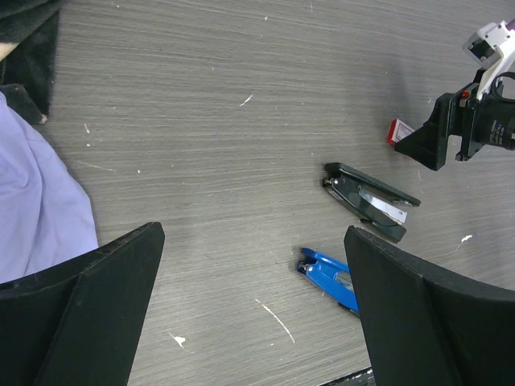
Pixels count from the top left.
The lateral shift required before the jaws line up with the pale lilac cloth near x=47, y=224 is 192 mm to the left.
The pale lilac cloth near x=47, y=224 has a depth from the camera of 287 mm.
